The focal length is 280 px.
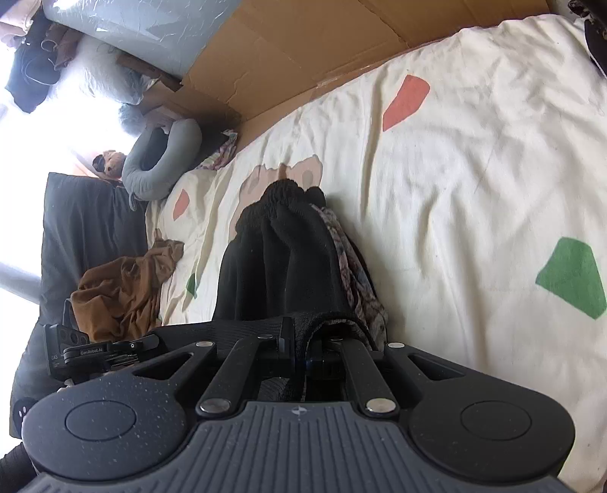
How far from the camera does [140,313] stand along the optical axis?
2.067ft

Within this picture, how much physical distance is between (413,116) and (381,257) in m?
0.154

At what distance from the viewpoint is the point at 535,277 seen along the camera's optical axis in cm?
13.2

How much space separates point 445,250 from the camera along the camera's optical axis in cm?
18.9

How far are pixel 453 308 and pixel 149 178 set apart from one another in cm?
74.8

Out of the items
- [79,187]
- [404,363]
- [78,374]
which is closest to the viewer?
[404,363]

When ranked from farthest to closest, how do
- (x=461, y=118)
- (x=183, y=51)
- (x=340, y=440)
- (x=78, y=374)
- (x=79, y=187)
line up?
(x=79, y=187), (x=183, y=51), (x=78, y=374), (x=461, y=118), (x=340, y=440)

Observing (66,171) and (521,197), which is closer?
(521,197)

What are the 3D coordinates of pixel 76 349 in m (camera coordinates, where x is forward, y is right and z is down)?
(0.265, -0.288, 0.119)

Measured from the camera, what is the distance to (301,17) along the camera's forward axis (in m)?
0.315

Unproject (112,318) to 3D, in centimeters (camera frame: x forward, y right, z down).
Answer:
(60.2, -48.2, 15.7)

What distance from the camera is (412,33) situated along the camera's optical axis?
0.274m

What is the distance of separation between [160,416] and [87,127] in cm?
106.8

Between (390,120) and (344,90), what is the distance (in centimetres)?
13.3

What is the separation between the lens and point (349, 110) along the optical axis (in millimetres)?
334

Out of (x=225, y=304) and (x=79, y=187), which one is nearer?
(x=225, y=304)

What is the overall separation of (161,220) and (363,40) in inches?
25.71

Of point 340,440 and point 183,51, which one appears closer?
point 340,440

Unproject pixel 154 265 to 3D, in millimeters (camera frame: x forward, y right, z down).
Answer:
(663, -376, 21)

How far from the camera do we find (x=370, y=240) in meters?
0.248

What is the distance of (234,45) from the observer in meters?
0.424

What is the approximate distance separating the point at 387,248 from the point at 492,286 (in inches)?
3.82

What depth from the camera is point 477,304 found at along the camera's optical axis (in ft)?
0.521
